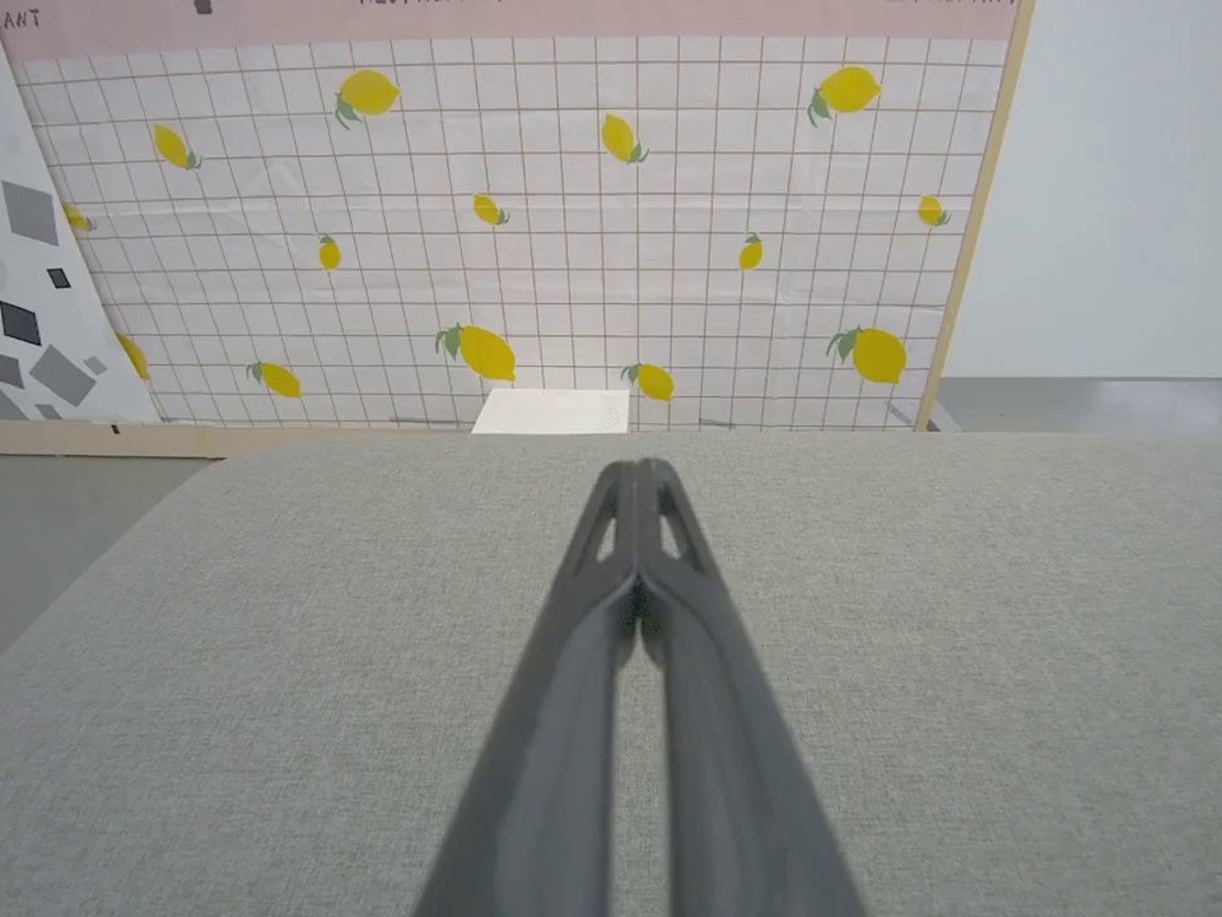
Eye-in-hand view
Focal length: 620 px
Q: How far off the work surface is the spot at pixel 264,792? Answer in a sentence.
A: Its height is 0.0 inches.
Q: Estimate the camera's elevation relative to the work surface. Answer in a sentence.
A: It's 9.0 inches up.
